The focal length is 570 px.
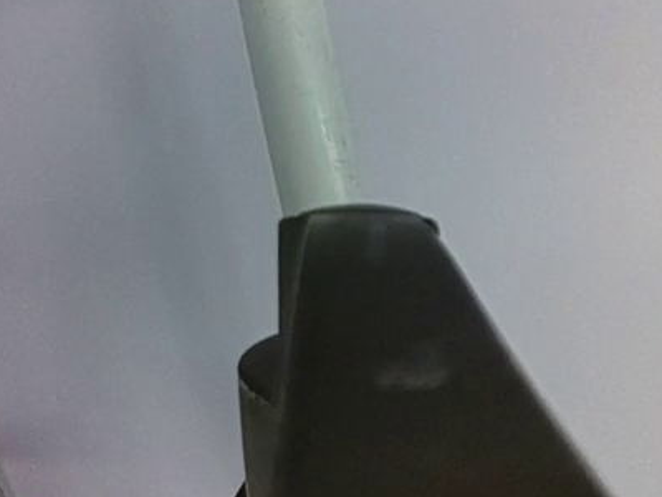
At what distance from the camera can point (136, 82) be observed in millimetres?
445

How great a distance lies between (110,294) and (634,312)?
46.8 cm

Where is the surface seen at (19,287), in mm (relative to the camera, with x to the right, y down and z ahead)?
(-285, 41, 471)

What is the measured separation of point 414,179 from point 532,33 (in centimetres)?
16.1

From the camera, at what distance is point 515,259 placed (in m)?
0.462

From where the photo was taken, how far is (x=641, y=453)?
0.489 metres

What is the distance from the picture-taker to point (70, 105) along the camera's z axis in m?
0.447

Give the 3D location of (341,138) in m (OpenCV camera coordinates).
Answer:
(0.003, -0.029, 0.146)

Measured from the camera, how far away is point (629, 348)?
1.554ft

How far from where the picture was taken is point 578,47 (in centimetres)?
43.6

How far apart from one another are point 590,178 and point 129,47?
40.8cm

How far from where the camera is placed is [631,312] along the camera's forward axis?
46.9cm

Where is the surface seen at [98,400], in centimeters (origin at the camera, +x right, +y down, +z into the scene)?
(-21.3, 14.2, 48.6)

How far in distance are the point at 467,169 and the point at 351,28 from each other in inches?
5.84

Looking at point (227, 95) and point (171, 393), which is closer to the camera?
point (227, 95)

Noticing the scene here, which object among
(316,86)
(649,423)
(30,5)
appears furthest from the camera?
(649,423)

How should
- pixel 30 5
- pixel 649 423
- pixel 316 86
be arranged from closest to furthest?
pixel 316 86
pixel 30 5
pixel 649 423

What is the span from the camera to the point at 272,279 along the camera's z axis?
1.536ft

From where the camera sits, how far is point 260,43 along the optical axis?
13.8 centimetres

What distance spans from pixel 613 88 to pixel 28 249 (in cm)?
53.7

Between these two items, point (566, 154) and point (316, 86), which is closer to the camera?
point (316, 86)

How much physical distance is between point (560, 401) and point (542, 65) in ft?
0.979

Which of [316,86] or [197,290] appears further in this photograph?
[197,290]
